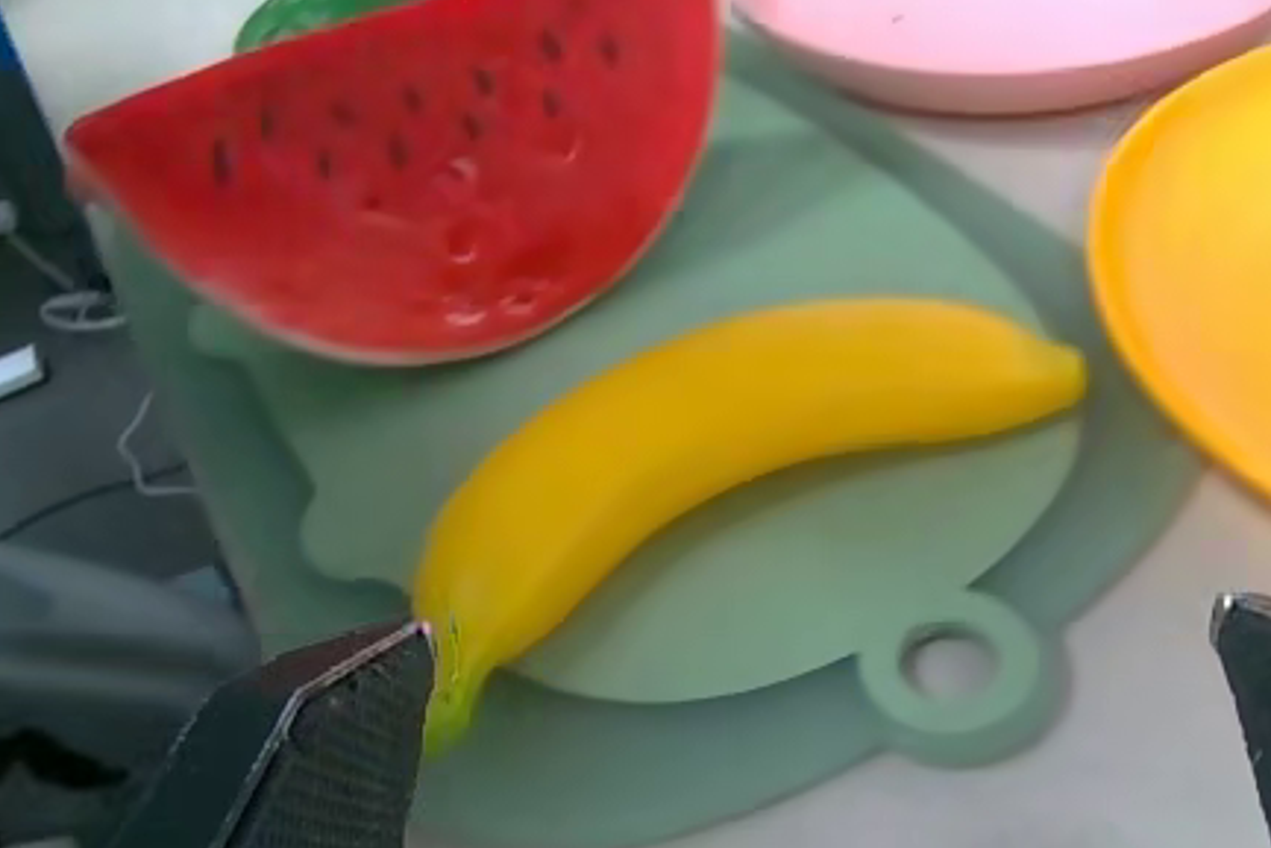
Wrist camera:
If the yellow banana were moved halfway toward the watermelon wedge, would it then be left of the watermelon wedge in the camera's view?
A. yes
B. no
B. no
Suppose the picture is shown in a mirror. Does the watermelon wedge then appear on the left?
A. yes
B. no
B. no
If a gradient fades the image to black at its top edge, which of the yellow banana or the watermelon wedge would be dimmed more?
A. the yellow banana
B. the watermelon wedge
B. the watermelon wedge
